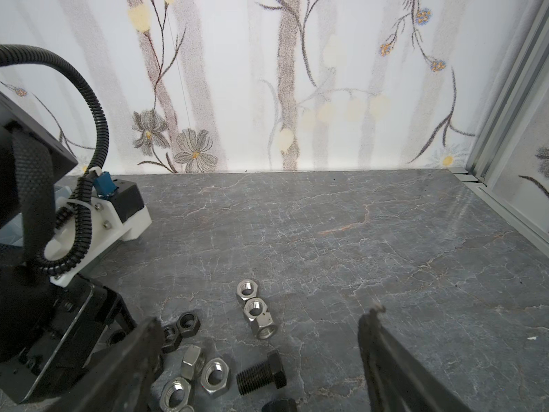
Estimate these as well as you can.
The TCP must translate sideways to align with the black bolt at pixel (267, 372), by 1.1 cm right.
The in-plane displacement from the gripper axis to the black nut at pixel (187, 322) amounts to 7.3 cm left and 13.5 cm down.
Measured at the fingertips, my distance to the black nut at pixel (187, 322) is 18.8 cm.
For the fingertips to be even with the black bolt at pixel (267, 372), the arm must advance 5.3 cm.
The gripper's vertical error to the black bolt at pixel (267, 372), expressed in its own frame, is 12.2 cm down.
